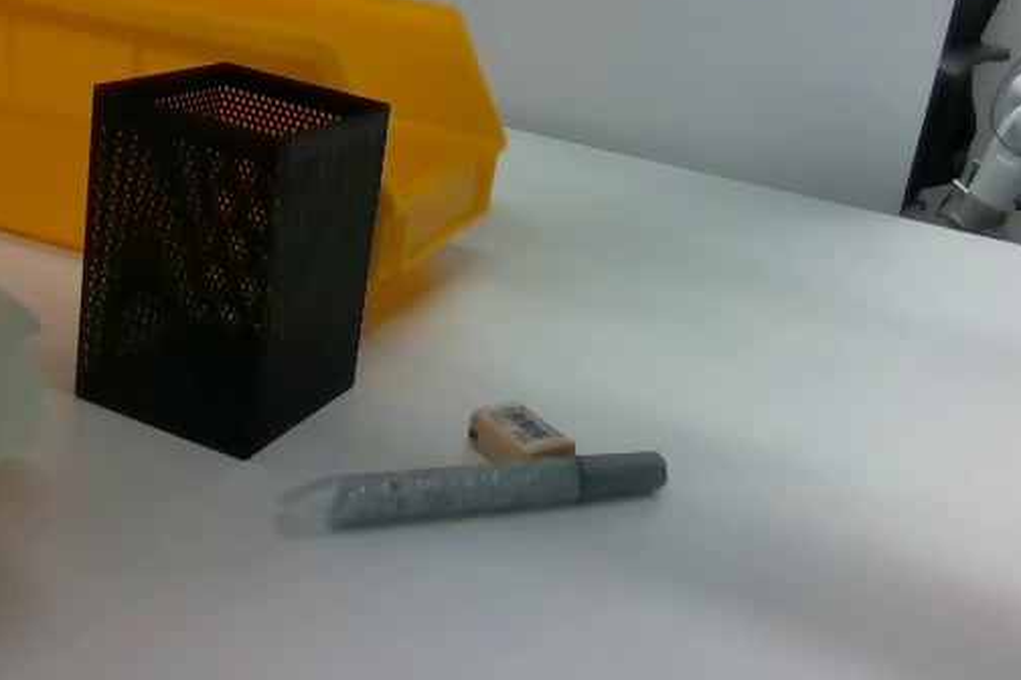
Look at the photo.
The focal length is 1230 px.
Quick one: is the pen holder under 69 mm wide?
no
So how far away from us is the pen holder in this picture? Tell me briefly.
Roughly 380 mm from the viewpoint.
